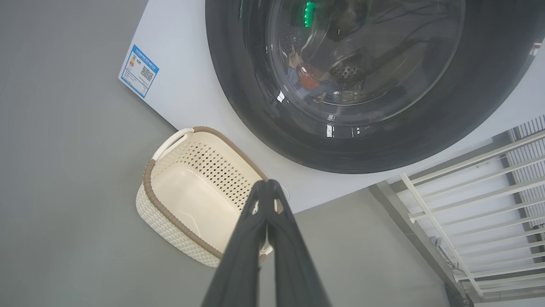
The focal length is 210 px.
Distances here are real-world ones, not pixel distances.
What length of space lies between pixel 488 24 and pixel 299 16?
266mm

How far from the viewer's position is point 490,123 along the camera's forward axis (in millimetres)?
351

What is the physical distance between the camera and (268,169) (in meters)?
0.550

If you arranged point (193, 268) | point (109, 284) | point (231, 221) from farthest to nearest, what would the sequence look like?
point (231, 221) → point (193, 268) → point (109, 284)

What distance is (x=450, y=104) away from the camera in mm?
322

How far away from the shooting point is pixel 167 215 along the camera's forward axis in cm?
31.3

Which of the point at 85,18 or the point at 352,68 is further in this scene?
the point at 85,18

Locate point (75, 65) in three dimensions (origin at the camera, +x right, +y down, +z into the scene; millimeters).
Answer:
(-448, -190, 450)

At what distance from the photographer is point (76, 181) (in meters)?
0.359

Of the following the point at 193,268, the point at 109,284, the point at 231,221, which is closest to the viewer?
the point at 109,284

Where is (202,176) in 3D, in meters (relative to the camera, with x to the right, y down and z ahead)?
(-0.187, 0.074, 0.555)

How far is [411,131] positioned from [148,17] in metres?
0.525

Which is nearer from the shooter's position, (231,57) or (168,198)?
(231,57)

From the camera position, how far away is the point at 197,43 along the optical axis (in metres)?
0.393

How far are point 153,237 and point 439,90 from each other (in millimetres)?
574

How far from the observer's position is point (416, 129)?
0.355 meters

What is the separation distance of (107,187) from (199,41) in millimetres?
330

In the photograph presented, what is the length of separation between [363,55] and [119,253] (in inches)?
21.69

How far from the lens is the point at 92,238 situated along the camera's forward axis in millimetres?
338

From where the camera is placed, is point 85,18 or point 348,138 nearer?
point 348,138

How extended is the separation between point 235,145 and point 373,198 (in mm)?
1205

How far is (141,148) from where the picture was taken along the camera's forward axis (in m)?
0.476

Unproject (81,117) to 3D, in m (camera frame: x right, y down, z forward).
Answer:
(-0.394, -0.066, 0.414)
